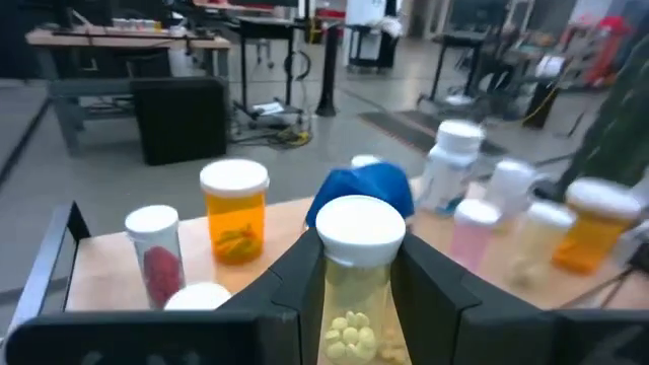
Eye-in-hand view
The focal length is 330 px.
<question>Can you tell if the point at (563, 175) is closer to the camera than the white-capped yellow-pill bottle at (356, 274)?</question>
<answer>No</answer>
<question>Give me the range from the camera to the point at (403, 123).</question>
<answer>363.7 cm</answer>
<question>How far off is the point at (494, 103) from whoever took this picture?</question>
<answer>399.9 cm</answer>
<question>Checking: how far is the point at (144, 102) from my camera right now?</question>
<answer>212.6 cm</answer>
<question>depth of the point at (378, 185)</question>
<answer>17.5 cm</answer>
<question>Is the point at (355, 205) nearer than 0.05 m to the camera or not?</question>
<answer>No</answer>
